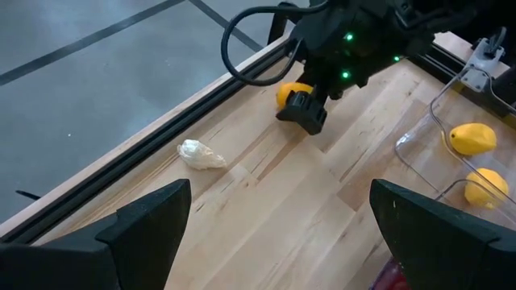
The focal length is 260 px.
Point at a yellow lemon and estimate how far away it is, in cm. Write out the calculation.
Position in the image: (477, 196)
Edges: (482, 206), (490, 170)
Span in the image = sqrt((490 - 482)**2 + (206 - 170)**2) = 37 px
True span ~ 5.7 cm
Depth = focal length * true span / span in the image = 260 * 5.7 / 37 = 40.1 cm
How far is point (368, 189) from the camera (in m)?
0.405
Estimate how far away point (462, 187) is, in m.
0.422
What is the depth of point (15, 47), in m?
1.508
